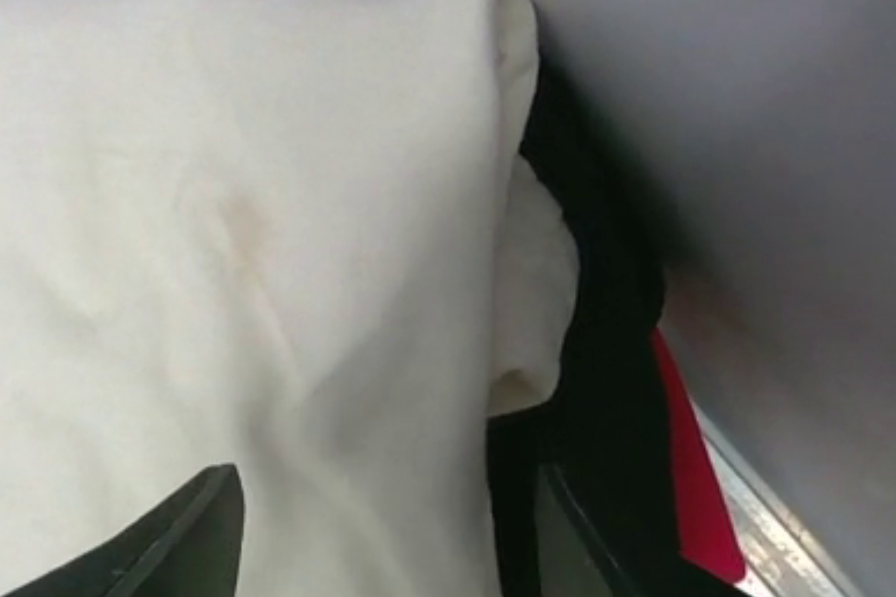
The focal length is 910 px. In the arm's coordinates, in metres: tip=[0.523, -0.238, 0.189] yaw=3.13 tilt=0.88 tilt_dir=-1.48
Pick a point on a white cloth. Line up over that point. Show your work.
White cloth: pixel (38, 247)
Going straight down, the gripper lands at: (401, 478)
Offset right in the picture ~ -0.074 m
Offset up in the picture ~ 0.044 m
Picture right, in the arm's axes = (cos(yaw), sin(yaw)) = (cos(3.13), sin(3.13)) = (-1.000, 0.012)
Picture up, in the arm's axes = (-sin(yaw), cos(yaw)) = (-0.012, -1.000)
Move = offset right * picture right + offset up * picture up = -0.074 * (-1.000, 0.012) + 0.044 * (-0.012, -1.000) = (0.073, -0.045) m
Goal = tip + move = (0.523, -0.238) + (0.073, -0.045) = (0.596, -0.283) m
Length of the move = sqrt(0.073**2 + (-0.045)**2) = 0.086 m
Lined up before the move (within 0.02 m)? 0.086 >= 0.02, so no
